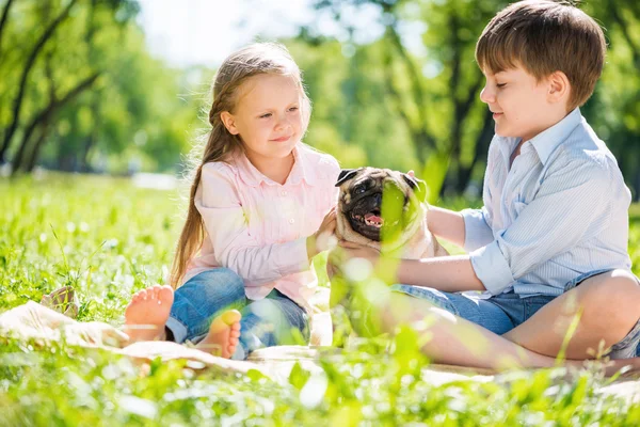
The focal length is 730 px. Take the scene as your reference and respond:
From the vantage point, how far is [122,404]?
174cm

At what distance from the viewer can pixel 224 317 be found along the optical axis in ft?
8.98

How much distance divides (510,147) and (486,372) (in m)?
1.31

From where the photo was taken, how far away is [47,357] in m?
2.26

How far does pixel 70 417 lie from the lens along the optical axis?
1.71 metres

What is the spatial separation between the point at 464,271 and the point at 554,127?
78 cm

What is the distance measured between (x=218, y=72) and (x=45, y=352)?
2113 mm

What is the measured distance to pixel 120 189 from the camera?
2033 cm

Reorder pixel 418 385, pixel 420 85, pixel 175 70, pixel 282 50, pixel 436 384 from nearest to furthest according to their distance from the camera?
pixel 418 385, pixel 436 384, pixel 282 50, pixel 420 85, pixel 175 70

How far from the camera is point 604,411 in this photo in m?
2.11

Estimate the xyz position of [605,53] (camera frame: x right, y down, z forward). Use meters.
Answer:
(1.37, -0.76, 3.51)

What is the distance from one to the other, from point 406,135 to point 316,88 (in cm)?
556

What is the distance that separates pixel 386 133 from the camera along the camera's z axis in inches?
1638

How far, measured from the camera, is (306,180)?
396 centimetres

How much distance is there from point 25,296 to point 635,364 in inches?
107

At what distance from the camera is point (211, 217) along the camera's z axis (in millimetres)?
3672

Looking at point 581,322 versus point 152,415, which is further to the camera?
point 581,322

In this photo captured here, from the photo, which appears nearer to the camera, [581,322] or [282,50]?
[581,322]

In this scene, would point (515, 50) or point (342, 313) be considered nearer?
point (342, 313)

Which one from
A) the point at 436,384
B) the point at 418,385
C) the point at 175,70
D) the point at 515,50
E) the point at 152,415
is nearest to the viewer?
the point at 152,415

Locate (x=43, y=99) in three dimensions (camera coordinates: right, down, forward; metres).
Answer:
(-11.51, -4.72, 30.44)

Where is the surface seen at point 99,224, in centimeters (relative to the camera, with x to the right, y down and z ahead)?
(-225, 11, 746)

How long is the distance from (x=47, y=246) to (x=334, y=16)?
16.1 meters
